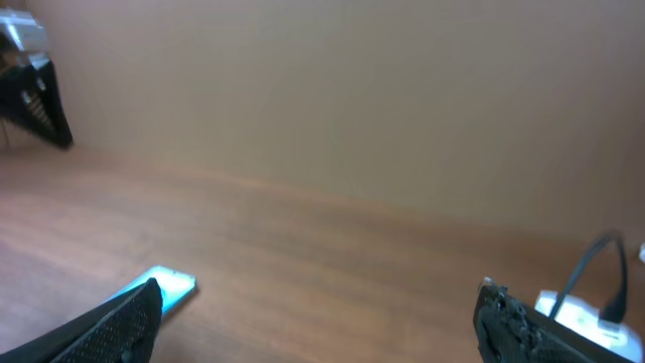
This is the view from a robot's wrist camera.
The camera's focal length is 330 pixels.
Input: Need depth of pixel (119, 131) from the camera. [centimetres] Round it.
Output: It's 85 cm away.
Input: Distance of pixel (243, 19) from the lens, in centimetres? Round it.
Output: I'd estimate 63 cm.
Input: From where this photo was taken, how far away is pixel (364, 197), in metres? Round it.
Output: I'd say 0.66 m.
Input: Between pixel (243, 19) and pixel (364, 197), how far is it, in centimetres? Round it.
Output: Approximately 42 cm.
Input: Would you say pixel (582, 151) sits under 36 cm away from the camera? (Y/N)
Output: N.
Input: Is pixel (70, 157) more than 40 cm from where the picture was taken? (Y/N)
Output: Y.
